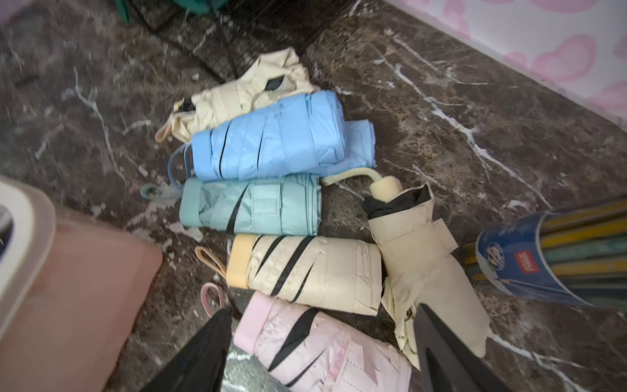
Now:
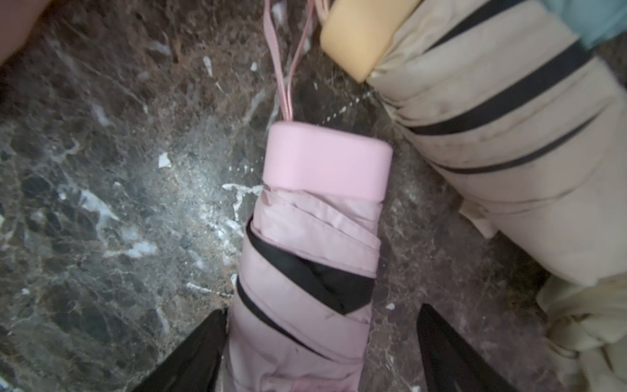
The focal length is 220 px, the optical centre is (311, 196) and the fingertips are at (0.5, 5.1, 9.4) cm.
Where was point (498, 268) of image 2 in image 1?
[368, 324]
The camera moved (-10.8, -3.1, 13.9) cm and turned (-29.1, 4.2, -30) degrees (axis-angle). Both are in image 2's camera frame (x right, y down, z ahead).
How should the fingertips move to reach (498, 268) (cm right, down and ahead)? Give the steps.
In image 1: (368, 324)
Lens distortion: small
Corrected for the turn = (368, 324) rotated by (29.1, -4.2, 30) degrees = (310, 209)
Parallax in x = 310 - 498 = -188 px
Pixels from centre = 310 - 311 = -1 px
Depth = (focal length · move right - pixels from centre · move ahead) / parallax = (220 · (-10.8) - (-1) · 13.9) / (-188) = (-2376 - (-13.9)) / (-188) = -2362.1 / (-188) = 12.6 cm
Right of the camera ≈ 10.8 cm
Down from the camera ≈ 3.8 cm
Offset = (right, down, depth) - fingertips = (10.8, 3.8, 12.6) - (0.5, 5.1, 9.4) = (10.3, -1.3, 3.2) cm
Between the fingers? no
